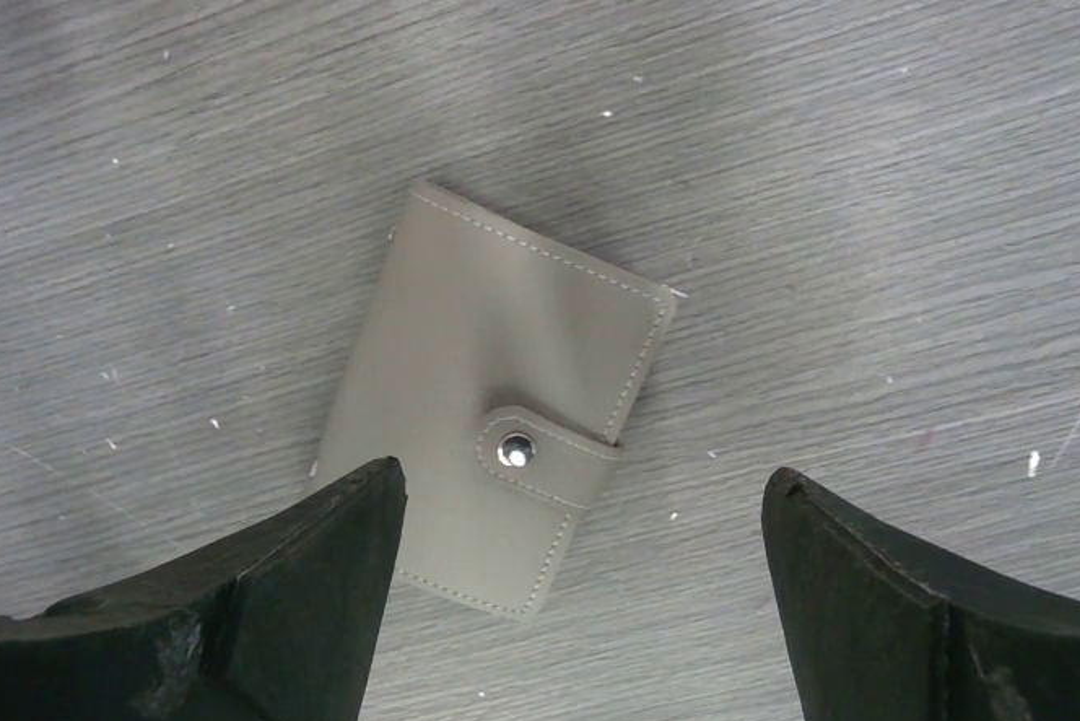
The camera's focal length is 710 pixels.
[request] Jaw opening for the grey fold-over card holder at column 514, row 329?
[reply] 8.2 centimetres
